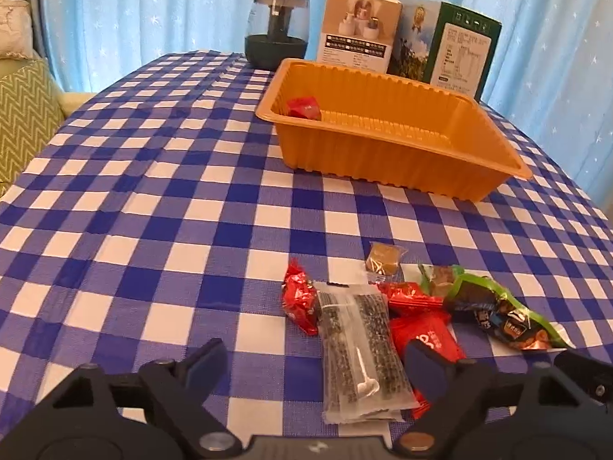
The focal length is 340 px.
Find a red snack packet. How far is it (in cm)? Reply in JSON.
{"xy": [298, 290], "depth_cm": 19.7}
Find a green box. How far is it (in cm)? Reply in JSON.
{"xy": [445, 45], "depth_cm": 45.4}
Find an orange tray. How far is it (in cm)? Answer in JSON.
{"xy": [407, 147], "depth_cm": 28.5}
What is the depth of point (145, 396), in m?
0.080
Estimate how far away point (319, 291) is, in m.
0.197
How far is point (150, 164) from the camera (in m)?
0.299
